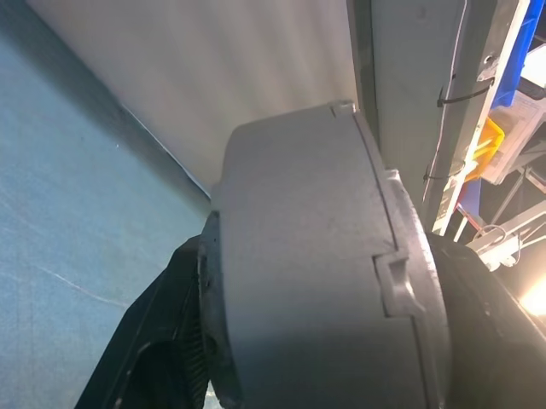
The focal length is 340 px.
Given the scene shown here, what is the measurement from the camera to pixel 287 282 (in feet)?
0.194

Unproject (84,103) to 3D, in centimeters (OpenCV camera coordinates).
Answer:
(-25.1, -13.8, 44.1)

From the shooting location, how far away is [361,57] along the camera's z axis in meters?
0.387

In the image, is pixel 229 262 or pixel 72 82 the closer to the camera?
pixel 229 262

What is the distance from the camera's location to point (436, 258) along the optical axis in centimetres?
7.3

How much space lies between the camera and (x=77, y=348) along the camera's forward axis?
196 millimetres

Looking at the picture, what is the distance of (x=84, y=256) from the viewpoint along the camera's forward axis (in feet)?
0.839

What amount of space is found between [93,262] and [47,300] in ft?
0.212

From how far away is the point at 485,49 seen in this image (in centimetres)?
26.7

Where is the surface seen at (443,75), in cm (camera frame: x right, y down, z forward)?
(16.1, -12.6, 31.7)

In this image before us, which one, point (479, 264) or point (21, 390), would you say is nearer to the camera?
point (479, 264)

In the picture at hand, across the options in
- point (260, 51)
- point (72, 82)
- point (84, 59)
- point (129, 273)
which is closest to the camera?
point (129, 273)

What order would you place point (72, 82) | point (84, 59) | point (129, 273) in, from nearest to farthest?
1. point (129, 273)
2. point (72, 82)
3. point (84, 59)

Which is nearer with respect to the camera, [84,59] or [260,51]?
[84,59]

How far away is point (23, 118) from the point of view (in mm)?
290

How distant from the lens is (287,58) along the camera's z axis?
62.2 centimetres

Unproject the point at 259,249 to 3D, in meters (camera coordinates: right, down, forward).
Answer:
(-0.003, 0.008, 0.062)

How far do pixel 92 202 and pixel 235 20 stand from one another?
16.90 inches

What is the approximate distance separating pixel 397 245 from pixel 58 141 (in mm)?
356

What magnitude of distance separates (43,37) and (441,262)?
1.818 feet

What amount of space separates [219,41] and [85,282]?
509mm

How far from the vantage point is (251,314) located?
58 millimetres

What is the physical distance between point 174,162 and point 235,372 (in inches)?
28.70
